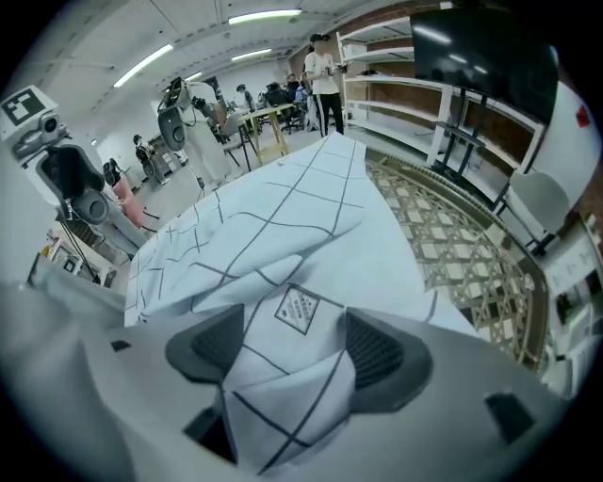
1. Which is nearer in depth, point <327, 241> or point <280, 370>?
point <280, 370>
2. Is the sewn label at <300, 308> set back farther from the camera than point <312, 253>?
No.
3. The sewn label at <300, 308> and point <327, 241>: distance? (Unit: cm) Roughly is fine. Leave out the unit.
8
